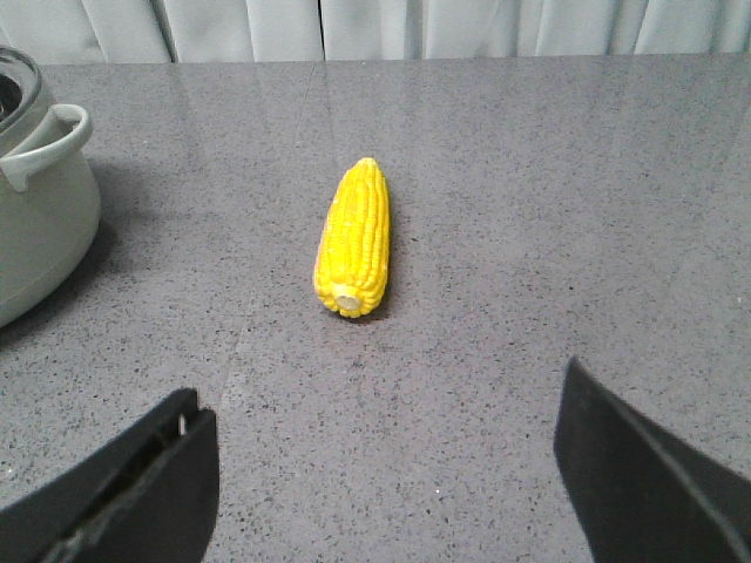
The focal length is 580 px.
> Would cropping away the left half of this picture keep the part of the pot located at 48,184 in view? Answer in JSON.
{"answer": "no"}
> To keep a napkin apart from the pot located at 48,184, which side of the photo, right or left, should it be placed on? Answer in JSON.
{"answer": "right"}
